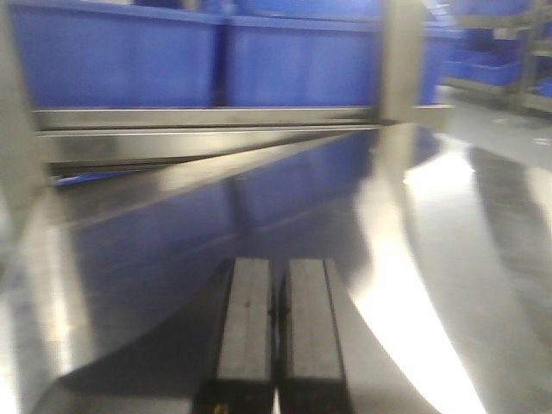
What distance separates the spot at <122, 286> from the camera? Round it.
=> 0.37 m
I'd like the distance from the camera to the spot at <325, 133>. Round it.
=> 0.76 m
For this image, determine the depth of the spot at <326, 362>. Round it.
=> 0.07 m
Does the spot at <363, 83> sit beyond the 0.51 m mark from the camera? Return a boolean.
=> true
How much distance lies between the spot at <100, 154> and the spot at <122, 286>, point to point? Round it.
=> 0.31 m
